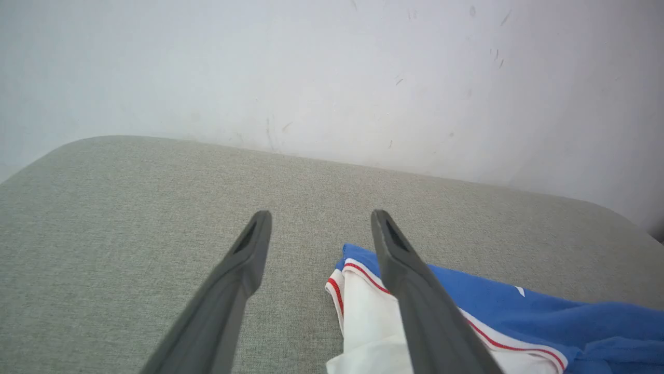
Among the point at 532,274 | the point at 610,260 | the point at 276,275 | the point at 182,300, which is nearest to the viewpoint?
the point at 182,300

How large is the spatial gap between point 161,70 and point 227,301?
0.55 m

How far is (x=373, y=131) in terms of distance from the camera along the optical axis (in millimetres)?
561

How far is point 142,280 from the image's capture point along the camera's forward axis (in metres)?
0.20

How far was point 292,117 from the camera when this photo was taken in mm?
537

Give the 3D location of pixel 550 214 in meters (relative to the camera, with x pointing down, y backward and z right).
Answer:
(0.055, -0.384, 0.339)

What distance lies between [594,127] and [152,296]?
875mm

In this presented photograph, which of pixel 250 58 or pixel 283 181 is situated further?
pixel 250 58

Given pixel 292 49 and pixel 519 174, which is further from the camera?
pixel 519 174

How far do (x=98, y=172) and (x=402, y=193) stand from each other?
39.6cm

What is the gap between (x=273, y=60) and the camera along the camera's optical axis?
0.47 m

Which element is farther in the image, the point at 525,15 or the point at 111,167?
the point at 525,15

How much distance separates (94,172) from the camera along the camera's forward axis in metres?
0.31

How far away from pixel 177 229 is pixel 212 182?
0.09m

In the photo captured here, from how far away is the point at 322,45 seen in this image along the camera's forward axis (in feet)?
1.51

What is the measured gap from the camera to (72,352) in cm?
15.6

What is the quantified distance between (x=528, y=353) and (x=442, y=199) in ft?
0.71

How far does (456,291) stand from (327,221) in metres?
0.14

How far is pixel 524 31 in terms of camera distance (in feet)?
1.50

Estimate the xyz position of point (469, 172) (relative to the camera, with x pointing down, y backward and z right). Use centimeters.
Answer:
(-1.7, -63.3, 34.5)

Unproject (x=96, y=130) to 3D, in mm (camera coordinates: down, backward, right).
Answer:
(-104, -538, -503)

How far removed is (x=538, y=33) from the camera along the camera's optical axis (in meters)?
0.46

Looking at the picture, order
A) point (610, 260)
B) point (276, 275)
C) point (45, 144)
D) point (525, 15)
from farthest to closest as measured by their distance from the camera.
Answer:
point (45, 144)
point (525, 15)
point (610, 260)
point (276, 275)
